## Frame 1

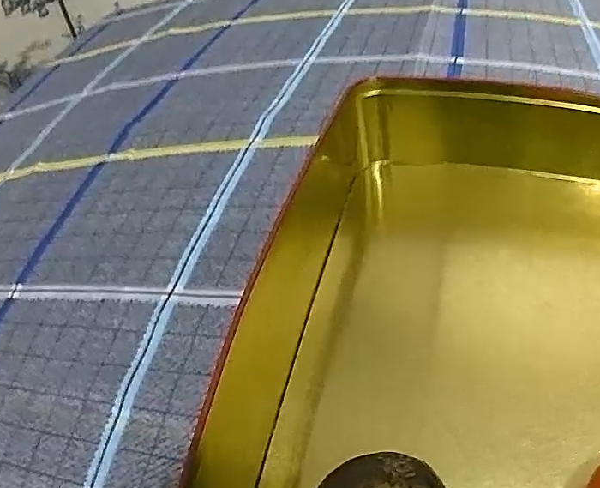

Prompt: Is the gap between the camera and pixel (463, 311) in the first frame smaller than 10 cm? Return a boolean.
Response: false

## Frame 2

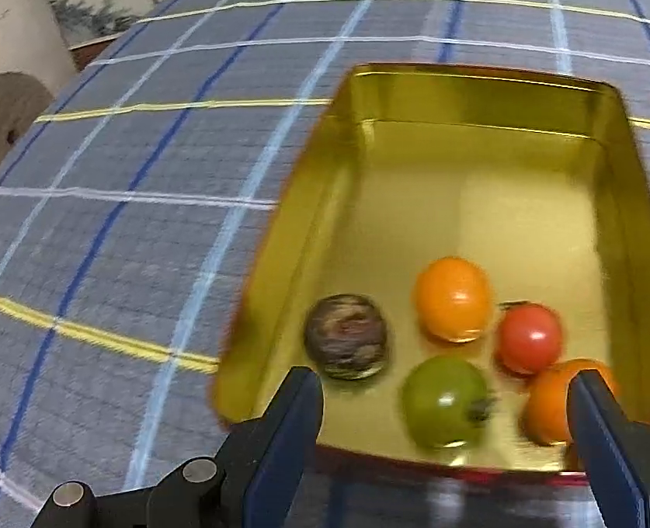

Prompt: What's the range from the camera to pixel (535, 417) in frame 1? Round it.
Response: 15 cm

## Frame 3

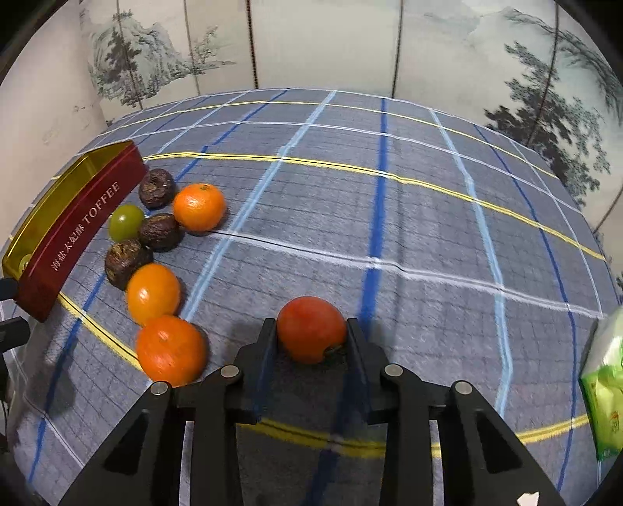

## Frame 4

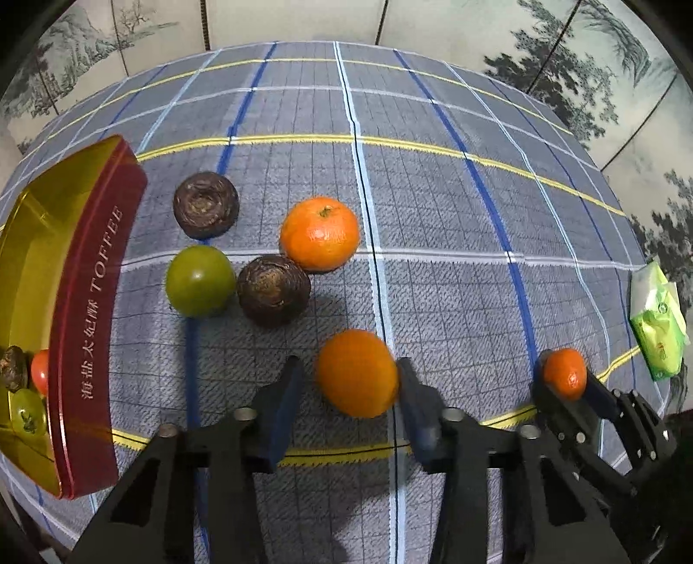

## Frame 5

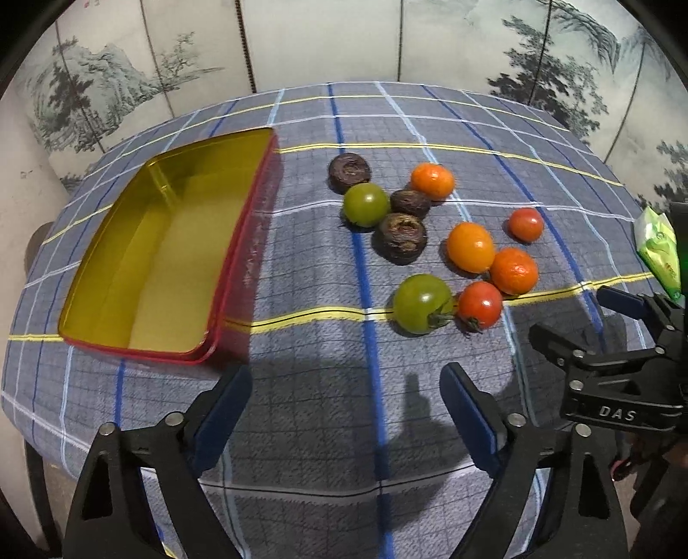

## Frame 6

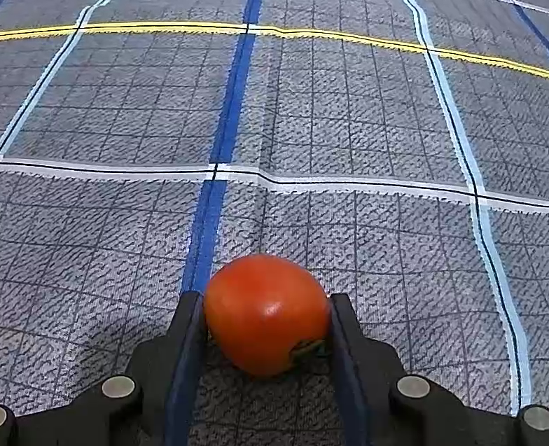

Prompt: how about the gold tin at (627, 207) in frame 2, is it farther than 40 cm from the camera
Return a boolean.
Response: false

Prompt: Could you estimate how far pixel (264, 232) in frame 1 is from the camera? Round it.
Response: 24 cm

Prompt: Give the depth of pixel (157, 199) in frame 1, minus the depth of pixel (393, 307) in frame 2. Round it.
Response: 4 cm

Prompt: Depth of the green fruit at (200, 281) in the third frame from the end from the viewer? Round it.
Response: 11 cm

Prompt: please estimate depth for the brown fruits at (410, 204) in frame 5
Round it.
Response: 20 cm

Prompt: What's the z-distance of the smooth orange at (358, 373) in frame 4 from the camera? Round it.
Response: 10 cm

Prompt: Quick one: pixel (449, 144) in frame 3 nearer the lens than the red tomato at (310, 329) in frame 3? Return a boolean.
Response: false

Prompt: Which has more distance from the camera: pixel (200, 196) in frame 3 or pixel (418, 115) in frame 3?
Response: pixel (418, 115) in frame 3

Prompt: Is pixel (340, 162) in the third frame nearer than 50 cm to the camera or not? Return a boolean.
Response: true

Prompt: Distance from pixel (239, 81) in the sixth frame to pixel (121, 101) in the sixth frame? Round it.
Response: 6 cm

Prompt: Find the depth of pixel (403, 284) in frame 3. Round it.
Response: 14 cm

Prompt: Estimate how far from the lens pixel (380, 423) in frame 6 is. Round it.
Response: 7 cm

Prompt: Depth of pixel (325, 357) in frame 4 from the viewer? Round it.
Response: 11 cm

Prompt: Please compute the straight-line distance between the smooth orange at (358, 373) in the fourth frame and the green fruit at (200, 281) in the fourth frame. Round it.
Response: 8 cm

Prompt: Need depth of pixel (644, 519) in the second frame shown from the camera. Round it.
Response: 6 cm

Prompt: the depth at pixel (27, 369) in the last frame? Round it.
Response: 11 cm

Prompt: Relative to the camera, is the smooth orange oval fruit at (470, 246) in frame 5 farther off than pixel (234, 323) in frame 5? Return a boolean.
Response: true

